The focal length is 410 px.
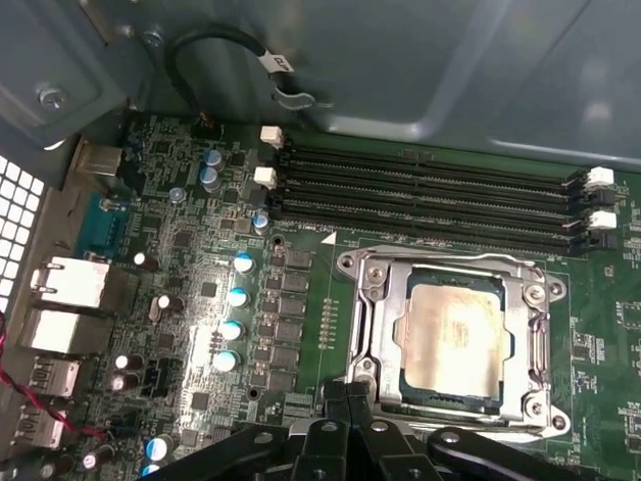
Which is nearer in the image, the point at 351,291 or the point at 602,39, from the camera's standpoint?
the point at 602,39

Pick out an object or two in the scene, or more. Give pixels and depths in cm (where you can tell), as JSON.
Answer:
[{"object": "black cable", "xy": [213, 33]}, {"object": "silver cpu cover", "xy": [527, 314], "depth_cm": 17.0}]

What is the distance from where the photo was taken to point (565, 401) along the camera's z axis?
0.551ft

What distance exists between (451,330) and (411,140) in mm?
92

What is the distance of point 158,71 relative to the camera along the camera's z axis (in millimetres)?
163

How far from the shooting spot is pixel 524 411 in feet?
0.53

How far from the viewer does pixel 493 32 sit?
13.1 centimetres

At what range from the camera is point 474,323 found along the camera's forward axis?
0.17 meters

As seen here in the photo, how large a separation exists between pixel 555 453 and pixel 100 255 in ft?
0.68

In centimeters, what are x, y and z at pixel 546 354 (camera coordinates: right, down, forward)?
(9.4, 4.8, 16.7)

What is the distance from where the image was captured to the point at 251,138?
7.75 inches

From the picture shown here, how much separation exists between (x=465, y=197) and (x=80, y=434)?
190 mm

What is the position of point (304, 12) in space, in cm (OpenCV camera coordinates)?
(-0.5, -7.7, 13.6)

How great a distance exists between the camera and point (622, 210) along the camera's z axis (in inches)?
7.51

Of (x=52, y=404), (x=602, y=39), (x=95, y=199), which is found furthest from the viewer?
(x=95, y=199)

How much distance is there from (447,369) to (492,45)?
0.12m

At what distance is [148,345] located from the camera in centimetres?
17.0

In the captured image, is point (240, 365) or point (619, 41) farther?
point (240, 365)
